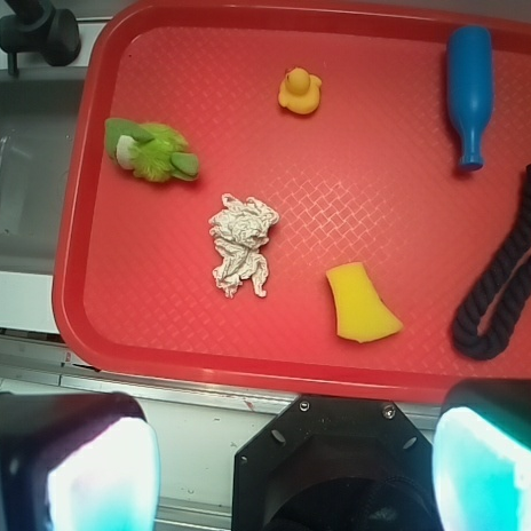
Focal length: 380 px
The smooth blue plastic bottle measures 32 millimetres across.
The camera is separated from the red tray by 282 millimetres.
Seen from the camera, the fuzzy green plush frog lies at a depth of 261 millimetres.
The estimated distance from the red tray @ (314,342) to the fuzzy green plush frog @ (151,151) is 180 millimetres.
The yellow sponge appears at a camera distance of 254 millimetres.
